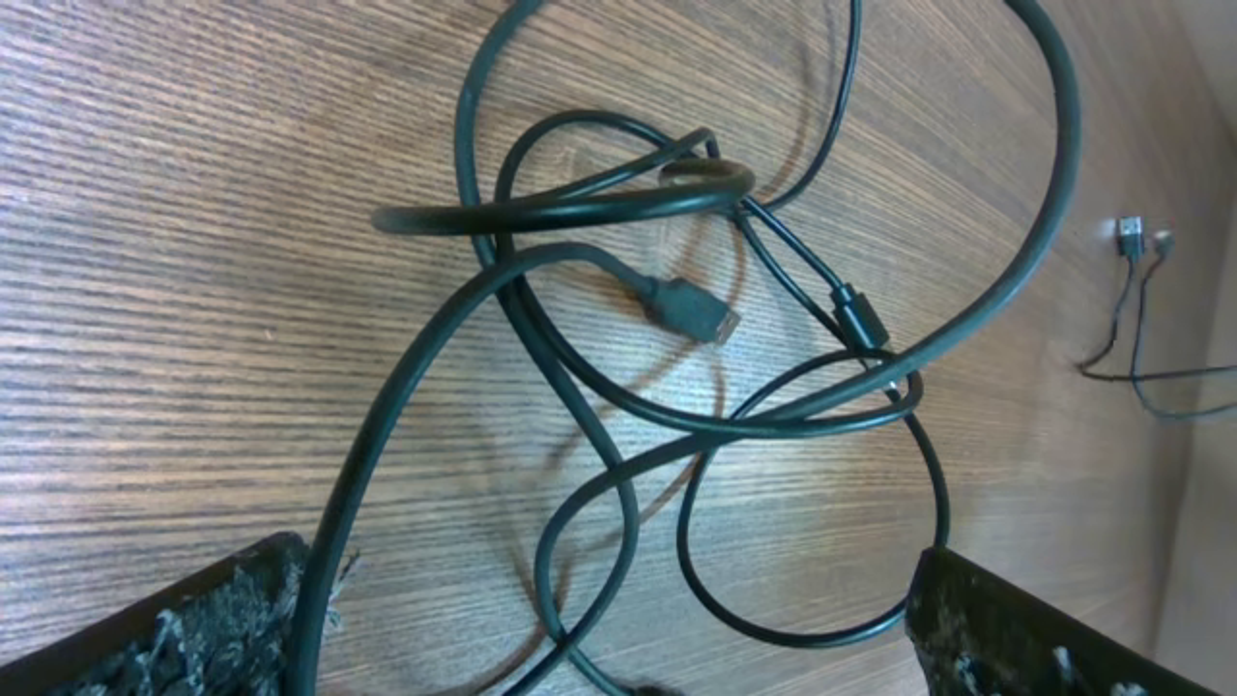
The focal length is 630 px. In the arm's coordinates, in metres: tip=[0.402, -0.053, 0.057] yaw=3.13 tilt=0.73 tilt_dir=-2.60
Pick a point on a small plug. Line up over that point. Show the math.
Small plug: at (685, 310)
Spot straight below the gripper: (435, 464)
Offset right in the picture ≈ 0.077 m
Offset up in the picture ≈ 0.037 m
Picture right, in the arm's axes = (cos(yaw), sin(yaw)) = (cos(3.13), sin(3.13)) = (-1.000, 0.012)
Picture up, in the arm's axes = (-sin(yaw), cos(yaw)) = (-0.012, -1.000)
Move = offset right · picture right + offset up · picture up = 0.077 · (-1.000, 0.012) + 0.037 · (-0.012, -1.000) = (-0.077, -0.036) m
Goal = tip + move = (0.402, -0.053) + (-0.077, -0.036) = (0.325, -0.089) m
Distance to move = √((-0.077)² + (-0.036)²) = 0.085 m
Lined up before the move (within 0.02 m)? 0.085 ≥ 0.02, so no
